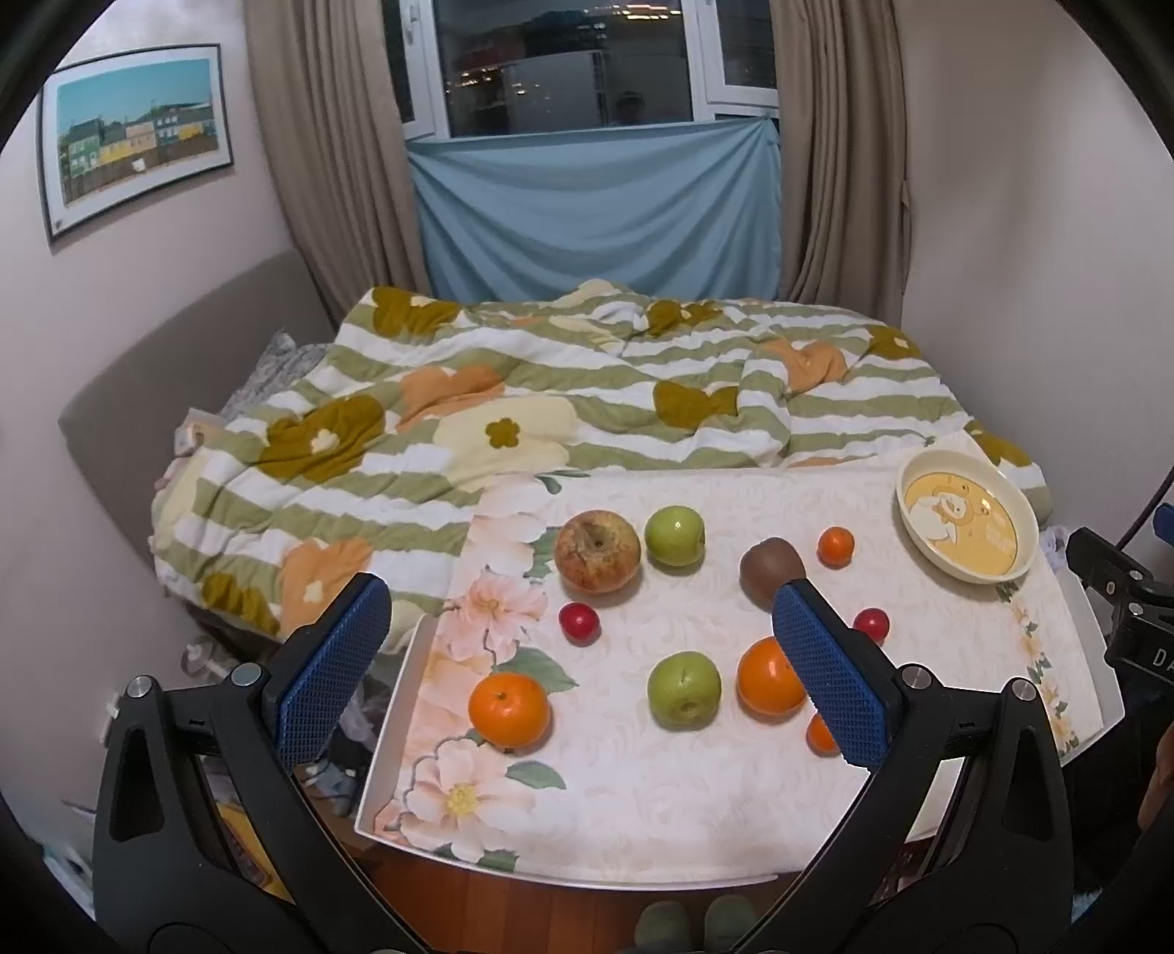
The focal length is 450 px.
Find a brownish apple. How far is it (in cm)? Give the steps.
Position in the image: (596, 551)
Edges: (557, 568), (638, 537)
Apparent size = √((638 - 557)² + (568 - 537)²) = 87 px
Actual size ≈ 7.1 cm
Distance from the camera = focal length × actual size / apparent size = 450 × 7.1 / 87 = 36.7 cm
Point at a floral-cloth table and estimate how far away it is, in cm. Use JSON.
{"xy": [661, 808], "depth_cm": 23.2}
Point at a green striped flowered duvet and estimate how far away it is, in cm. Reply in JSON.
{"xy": [514, 412], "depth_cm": 88.4}
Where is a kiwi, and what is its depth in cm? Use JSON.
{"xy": [771, 563], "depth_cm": 34.2}
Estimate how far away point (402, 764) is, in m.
0.264
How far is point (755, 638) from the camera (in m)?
0.329
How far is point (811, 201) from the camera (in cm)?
119.8
